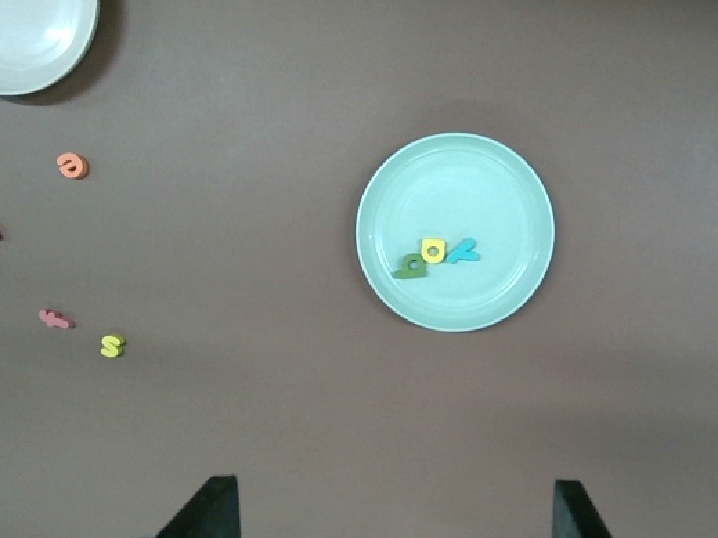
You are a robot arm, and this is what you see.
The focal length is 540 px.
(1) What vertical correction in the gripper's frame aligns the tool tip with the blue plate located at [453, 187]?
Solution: Move the gripper 12.6 centimeters up.
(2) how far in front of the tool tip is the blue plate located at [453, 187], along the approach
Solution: The blue plate located at [453, 187]: 39.9 centimeters.
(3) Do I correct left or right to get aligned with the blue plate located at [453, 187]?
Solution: Right, as far as I can tell.
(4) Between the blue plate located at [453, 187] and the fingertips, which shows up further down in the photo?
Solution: The fingertips are further down in the photo.
